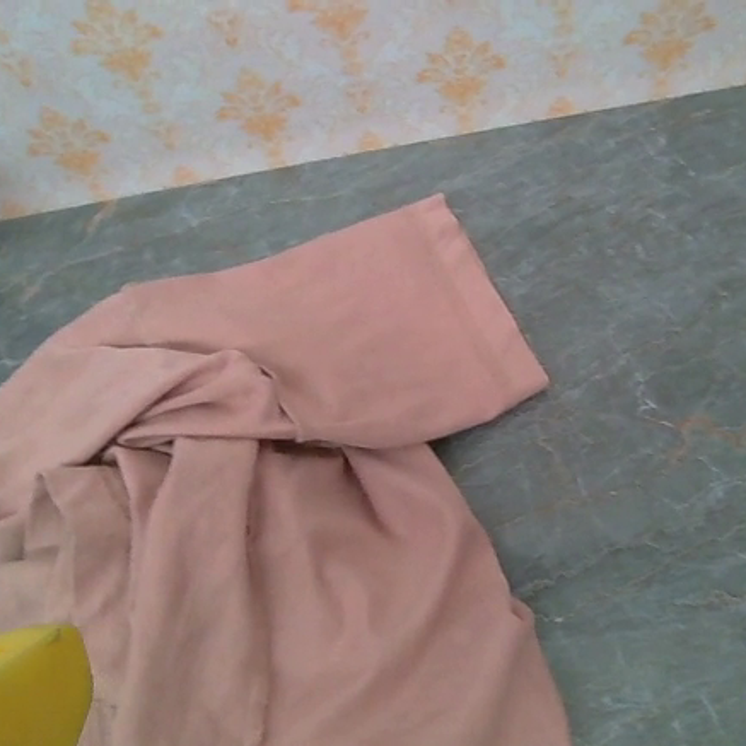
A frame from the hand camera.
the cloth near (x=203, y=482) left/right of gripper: left
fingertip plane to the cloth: 5.7 inches
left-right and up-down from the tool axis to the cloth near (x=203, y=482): left 3.2 inches and down 2.5 inches
